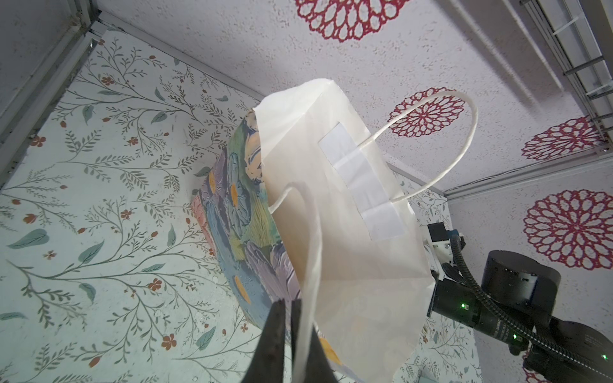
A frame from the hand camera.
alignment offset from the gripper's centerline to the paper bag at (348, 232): right by 7 centimeters, down by 7 centimeters
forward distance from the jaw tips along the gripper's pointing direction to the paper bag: 14 centimeters
